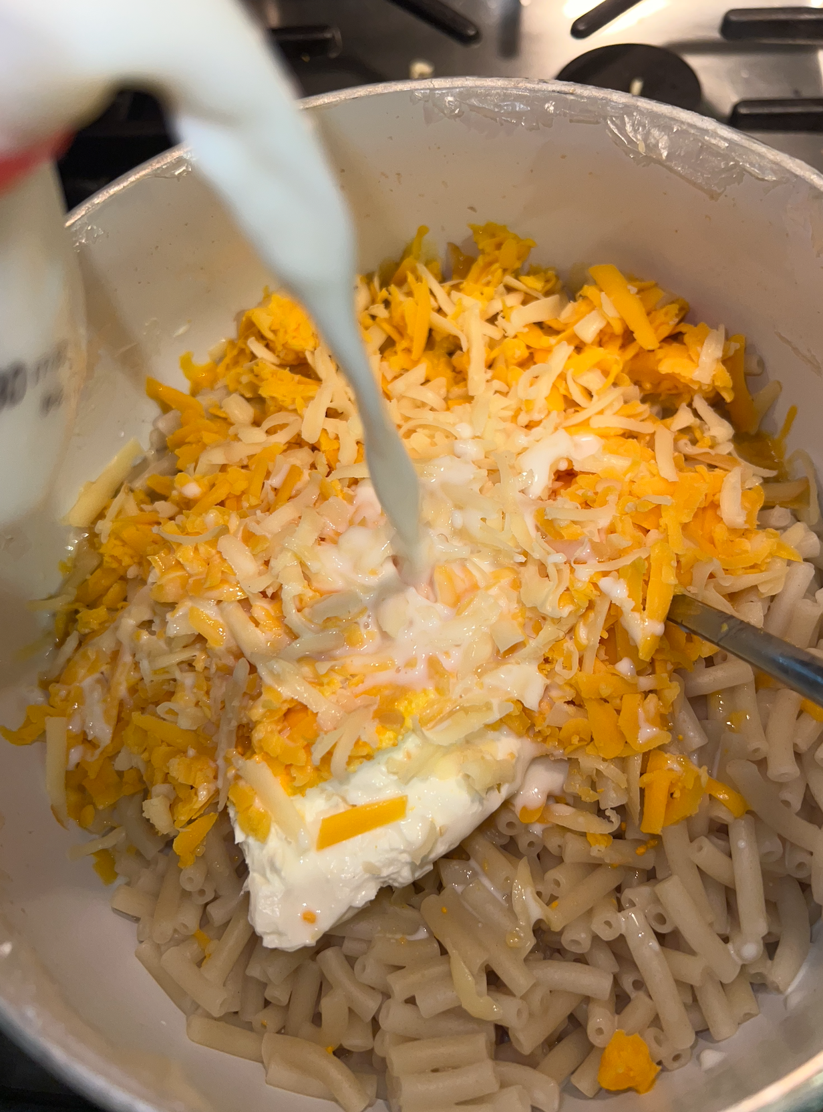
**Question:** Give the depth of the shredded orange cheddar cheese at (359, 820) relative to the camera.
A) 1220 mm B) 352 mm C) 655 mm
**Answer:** B

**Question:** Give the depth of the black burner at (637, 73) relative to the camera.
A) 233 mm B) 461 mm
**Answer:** B

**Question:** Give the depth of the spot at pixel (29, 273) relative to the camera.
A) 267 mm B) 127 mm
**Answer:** A

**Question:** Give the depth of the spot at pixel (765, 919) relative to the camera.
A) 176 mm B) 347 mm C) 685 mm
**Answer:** B

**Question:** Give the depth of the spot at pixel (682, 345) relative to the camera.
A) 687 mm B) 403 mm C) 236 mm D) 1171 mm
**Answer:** B

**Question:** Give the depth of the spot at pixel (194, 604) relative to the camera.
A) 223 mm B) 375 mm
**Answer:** B

